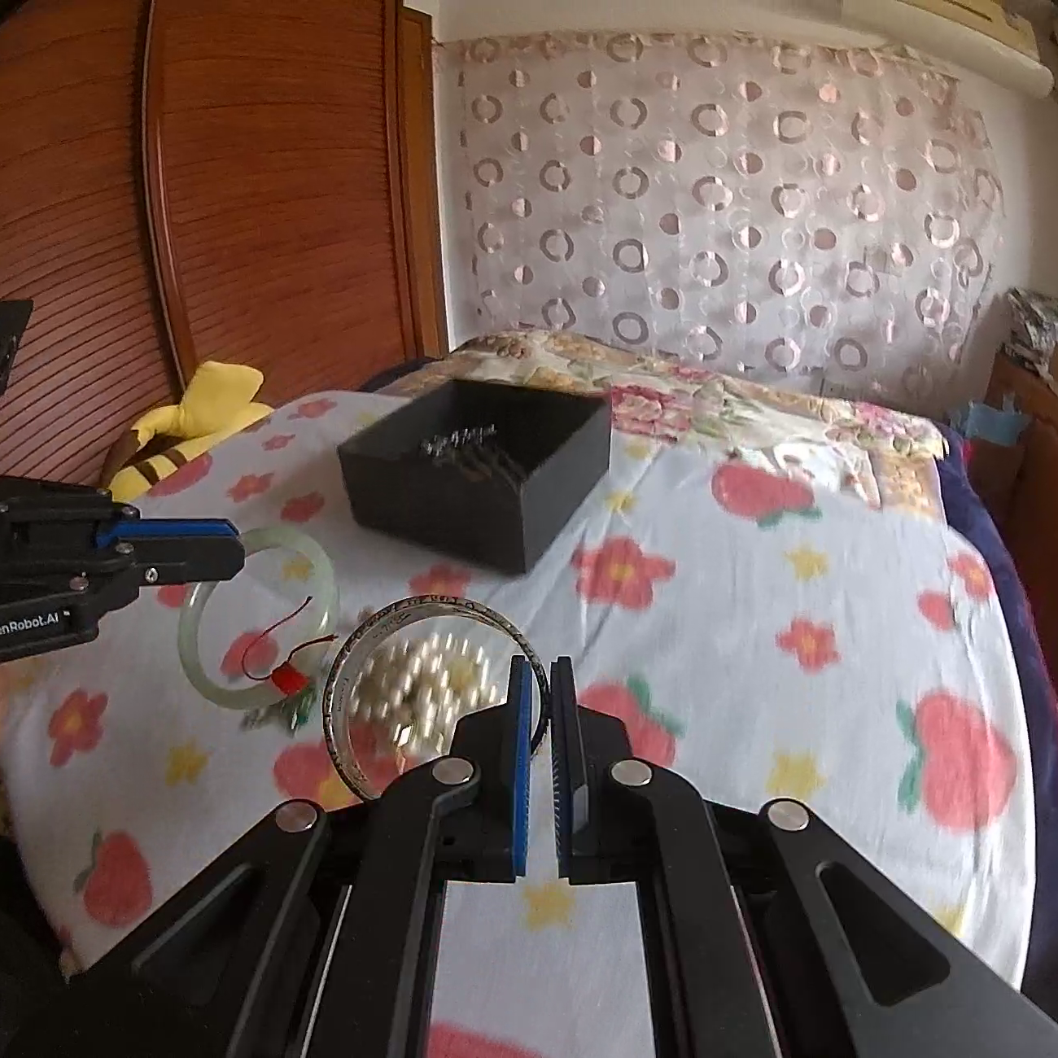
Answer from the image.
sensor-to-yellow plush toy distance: 645 millimeters
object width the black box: 154 millimeters
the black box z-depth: 250 millimeters
